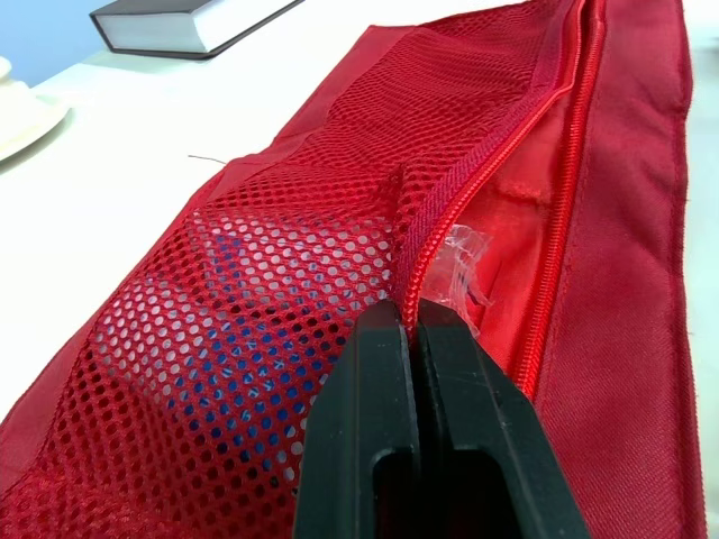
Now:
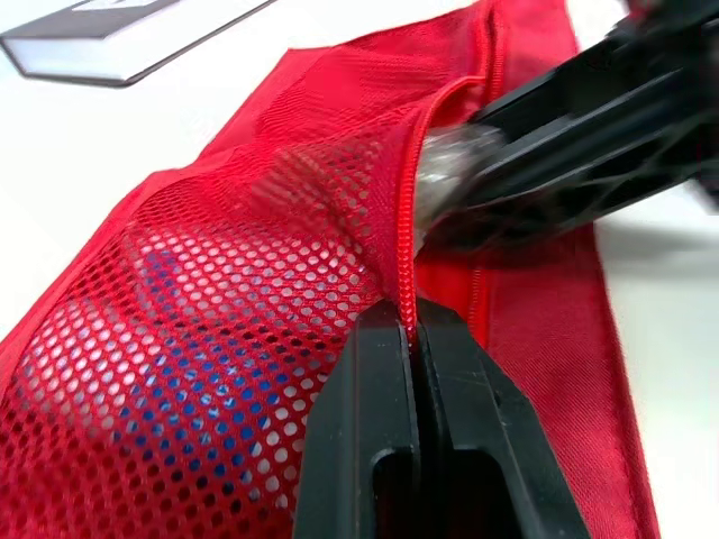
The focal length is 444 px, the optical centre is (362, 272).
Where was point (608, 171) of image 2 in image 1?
moved
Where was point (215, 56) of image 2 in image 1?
[290, 30]
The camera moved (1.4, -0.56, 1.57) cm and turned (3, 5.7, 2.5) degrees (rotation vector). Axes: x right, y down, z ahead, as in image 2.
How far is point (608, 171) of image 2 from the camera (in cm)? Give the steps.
In image 1: it moved, so can't triangulate
Estimated depth ≈ 10.5 cm
